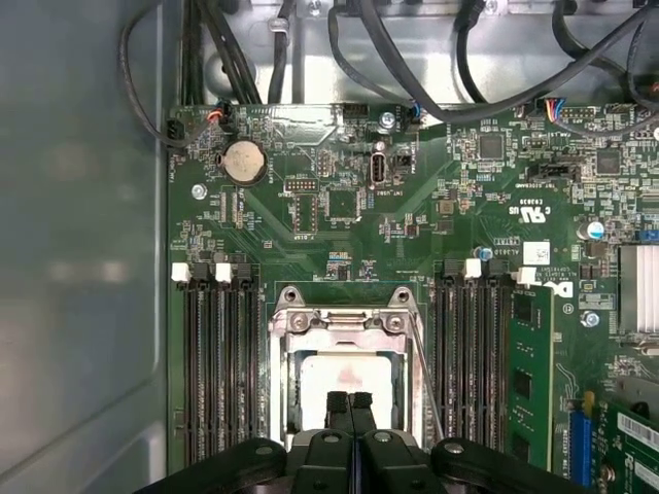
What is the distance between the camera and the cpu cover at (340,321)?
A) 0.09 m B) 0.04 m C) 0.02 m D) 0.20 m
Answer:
D) 0.20 m
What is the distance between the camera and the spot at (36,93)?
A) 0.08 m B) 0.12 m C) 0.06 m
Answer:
B) 0.12 m
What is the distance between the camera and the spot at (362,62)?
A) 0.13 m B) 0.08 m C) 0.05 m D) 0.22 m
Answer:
D) 0.22 m
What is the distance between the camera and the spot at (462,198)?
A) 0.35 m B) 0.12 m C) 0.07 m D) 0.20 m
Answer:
D) 0.20 m
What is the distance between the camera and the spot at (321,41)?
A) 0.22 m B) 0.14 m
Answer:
A) 0.22 m
